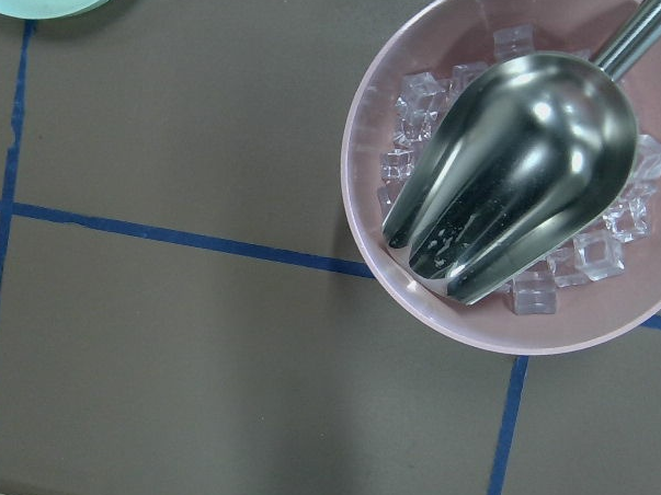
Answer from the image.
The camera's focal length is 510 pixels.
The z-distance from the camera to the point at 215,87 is 14.7 in.
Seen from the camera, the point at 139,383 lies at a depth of 15.5 in.
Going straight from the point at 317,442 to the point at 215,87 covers 10.9 in.
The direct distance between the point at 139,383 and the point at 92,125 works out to 7.9 in.
